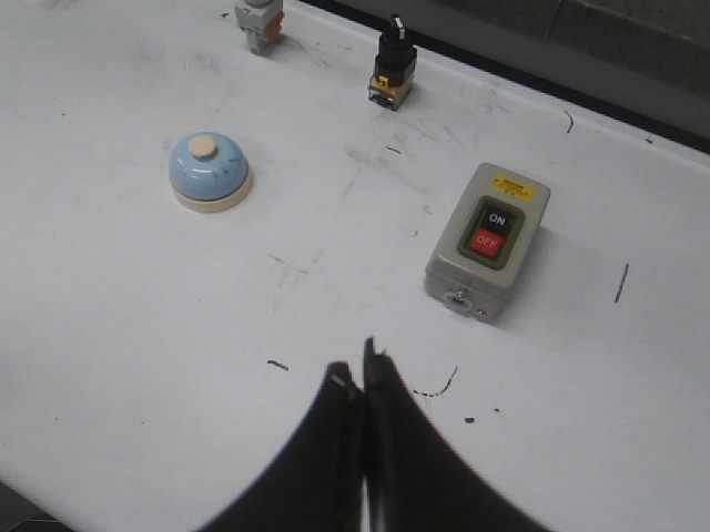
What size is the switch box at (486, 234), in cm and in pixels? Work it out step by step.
Physical size: about 10.6 cm
Endpoints: (456, 310), (512, 172)
Size in pixels = sqrt((512 - 456)^2 + (310 - 172)^2) = 149 px
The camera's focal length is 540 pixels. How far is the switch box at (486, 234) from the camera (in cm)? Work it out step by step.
Depth = focal length * physical size / size in pixels = 540 * 10.6 / 149 = 38.4 cm
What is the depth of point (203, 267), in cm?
40.1
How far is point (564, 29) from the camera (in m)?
0.447
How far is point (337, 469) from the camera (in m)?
0.074
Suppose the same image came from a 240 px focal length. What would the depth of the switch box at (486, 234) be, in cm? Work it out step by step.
Depth = focal length * physical size / size in pixels = 240 * 10.6 / 149 = 17.1 cm
